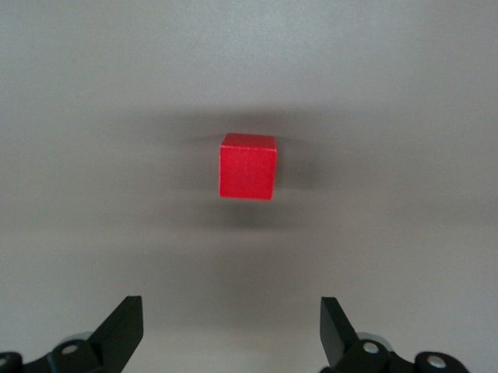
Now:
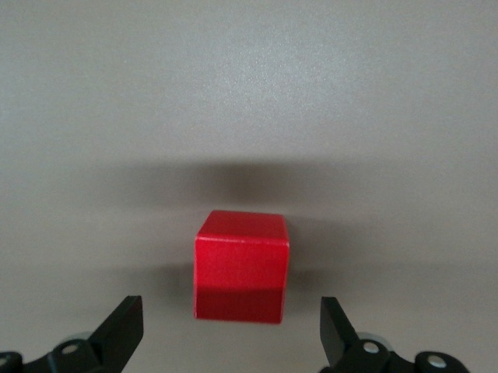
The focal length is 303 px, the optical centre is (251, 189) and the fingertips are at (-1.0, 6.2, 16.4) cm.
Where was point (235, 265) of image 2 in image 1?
[243, 162]
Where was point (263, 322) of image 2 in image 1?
[260, 198]
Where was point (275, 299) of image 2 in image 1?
[268, 183]
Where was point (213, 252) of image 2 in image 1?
[230, 155]
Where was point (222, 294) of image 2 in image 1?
[236, 181]
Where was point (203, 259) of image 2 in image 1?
[224, 159]
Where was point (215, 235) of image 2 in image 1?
[231, 144]
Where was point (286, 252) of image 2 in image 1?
[275, 155]
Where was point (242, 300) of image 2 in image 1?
[248, 184]
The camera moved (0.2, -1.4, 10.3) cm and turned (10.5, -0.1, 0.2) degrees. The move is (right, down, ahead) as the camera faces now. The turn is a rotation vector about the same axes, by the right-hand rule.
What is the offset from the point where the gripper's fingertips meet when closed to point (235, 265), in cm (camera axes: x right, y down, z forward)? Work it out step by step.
In image 1: (243, 162)
Lens distortion: small
With the camera's turn undone = (243, 162) rotated by (-10.5, 0.1, -0.2) degrees = (244, 218)
Parallax in y = 218 - 265 = -47 px
Pixels from centre = 218 - 189 = 29 px
Depth = (focal length * move down - pixels from centre * move ahead) / parallax = (303 * (-1.4) - 29 * 10.3) / (-47) = (-424.2 - 298.7) / (-47) = -722.9 / (-47) = 15.4 cm
Right of the camera = (x - centre x) * depth / focal length = (235 - 251) * 15.4 / 303 = -0.8 cm
Down from the camera = (y - centre y) * depth / focal length = (265 - 189) * 15.4 / 303 = 3.9 cm
From the fingertips = (right, down, depth) - fingertips = (-0.8, 3.9, 15.4) - (-1.0, 6.2, 16.4) = (0.2, -2.3, -1.0) cm
Would the fingertips close on that exact spot? no
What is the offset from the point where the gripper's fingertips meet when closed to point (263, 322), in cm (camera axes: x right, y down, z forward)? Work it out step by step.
In image 1: (260, 198)
Lens distortion: small
With the camera's turn undone = (260, 198) rotated by (-10.5, 0.1, -0.2) degrees = (261, 254)
Parallax in y = 254 - 322 = -68 px
Pixels from centre = 254 - 189 = 65 px
Depth = (focal length * move down - pixels from centre * move ahead) / parallax = (303 * (-1.4) - 65 * 10.3) / (-68) = (-424.2 - 669.5) / (-68) = -1093.7 / (-68) = 16.1 cm
Right of the camera = (x - centre x) * depth / focal length = (263 - 251) * 16.1 / 303 = 0.6 cm
Down from the camera = (y - centre y) * depth / focal length = (322 - 189) * 16.1 / 303 = 7.1 cm
From the fingertips = (right, down, depth) - fingertips = (0.6, 7.1, 16.1) - (-1.0, 6.2, 16.4) = (1.6, 0.9, -0.3) cm
Would the fingertips close on that exact spot? yes
